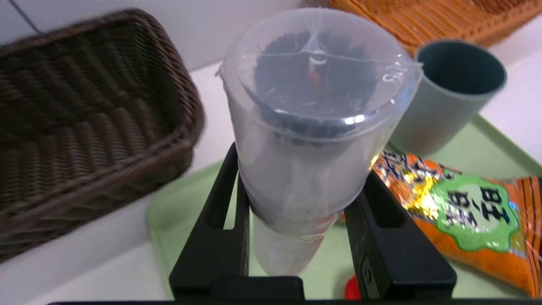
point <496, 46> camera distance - 40.1 cm.
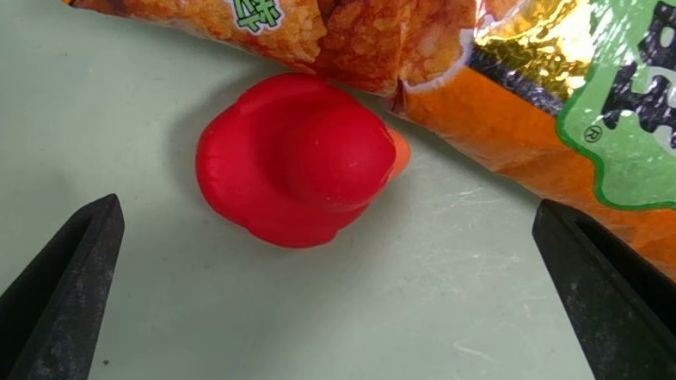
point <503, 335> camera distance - 17.9 cm.
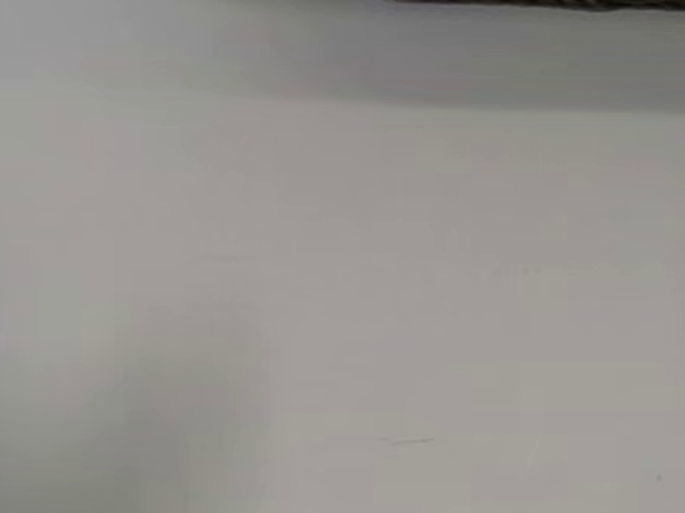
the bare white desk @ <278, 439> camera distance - 30.8 cm.
